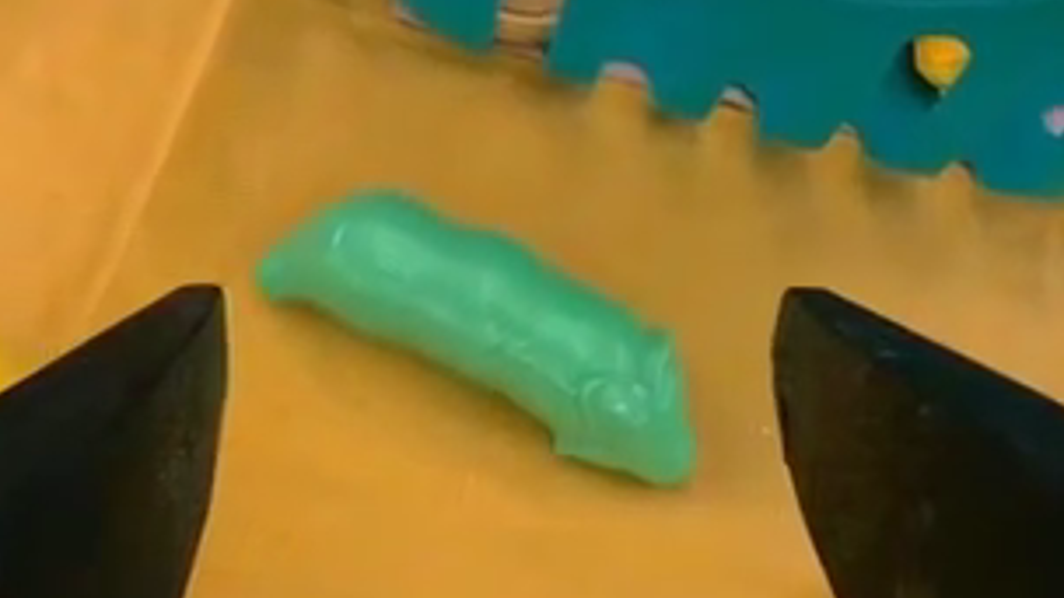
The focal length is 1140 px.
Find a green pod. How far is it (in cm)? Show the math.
Position in the image: (432, 285)
Edges: (305, 222), (692, 432)
Apparent span = √((692 − 305)² + (432 − 222)²) = 440 px
Real span ≈ 8.4 cm
Depth = focal length × real span ÷ apparent span = 1140 × 8.4 ÷ 440 = 21.8 cm
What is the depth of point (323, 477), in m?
0.218
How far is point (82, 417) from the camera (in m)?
0.076
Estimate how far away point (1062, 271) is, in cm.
25.2
